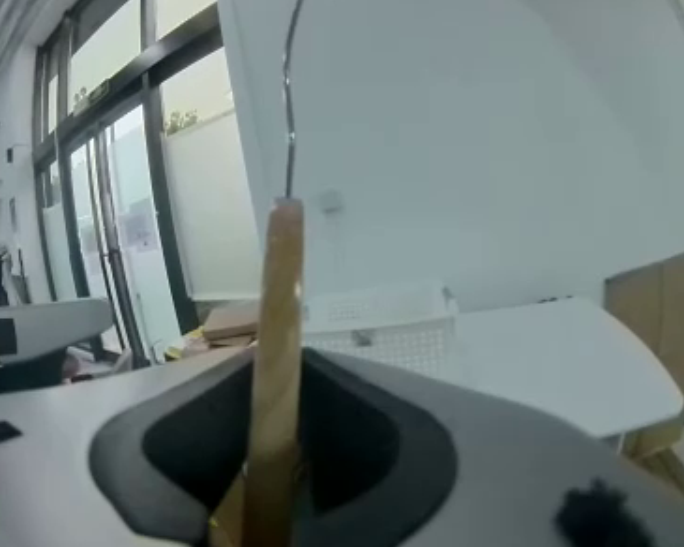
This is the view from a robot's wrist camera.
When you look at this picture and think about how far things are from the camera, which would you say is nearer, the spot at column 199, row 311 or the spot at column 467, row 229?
The spot at column 467, row 229
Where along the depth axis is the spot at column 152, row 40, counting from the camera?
4.6 feet
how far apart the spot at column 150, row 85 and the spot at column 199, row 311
5.9 feet
